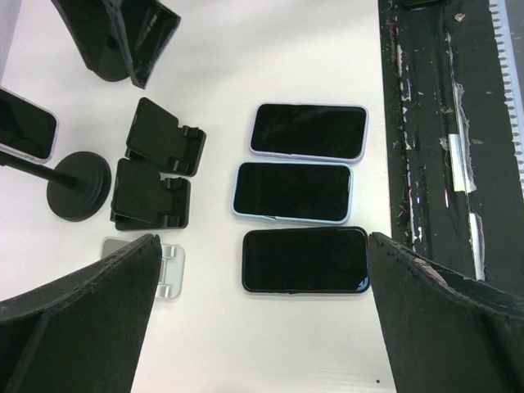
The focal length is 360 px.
After spinning the image half a turn, is the small black stand at x=164, y=145 on the left-hand side?
Answer:
no
Is the pixel column number of the small black stand at x=164, y=145 lower than that of the image's centre column?
Answer:
yes
